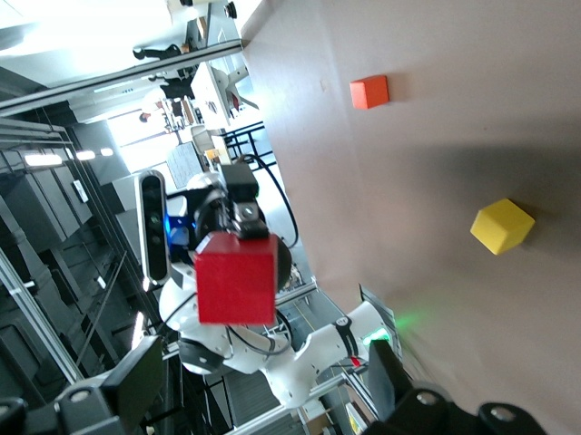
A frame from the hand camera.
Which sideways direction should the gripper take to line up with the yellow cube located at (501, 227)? Right.
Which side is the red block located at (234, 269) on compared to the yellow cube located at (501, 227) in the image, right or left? Left.
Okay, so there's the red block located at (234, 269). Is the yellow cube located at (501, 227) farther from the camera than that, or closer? Farther.
